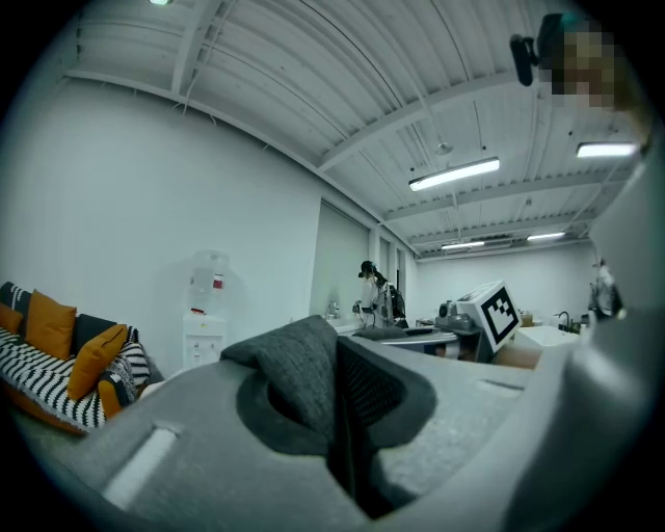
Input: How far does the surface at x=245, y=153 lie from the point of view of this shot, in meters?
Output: About 1.421 m from the camera.
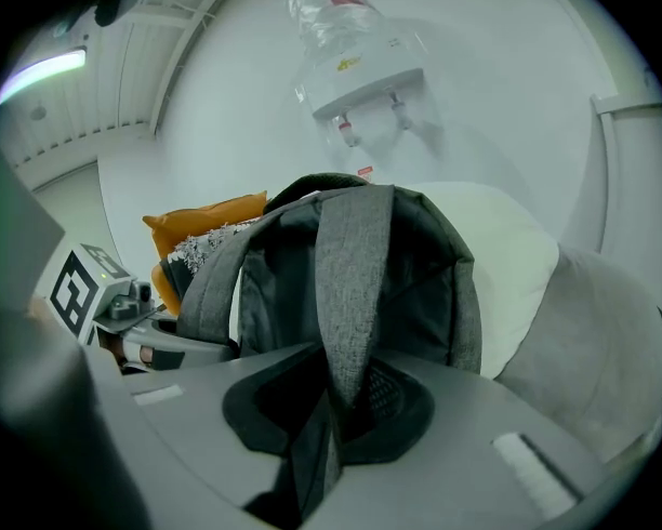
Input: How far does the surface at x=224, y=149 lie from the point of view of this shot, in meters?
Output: About 0.895 m from the camera.
